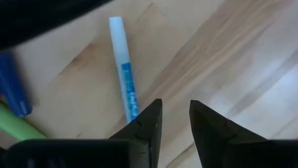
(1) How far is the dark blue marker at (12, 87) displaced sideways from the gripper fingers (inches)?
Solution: left: 4.1
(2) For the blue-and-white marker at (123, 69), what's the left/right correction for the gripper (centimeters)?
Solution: left: 3.9
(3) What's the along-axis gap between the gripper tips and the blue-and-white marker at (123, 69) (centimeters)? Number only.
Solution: 1.9
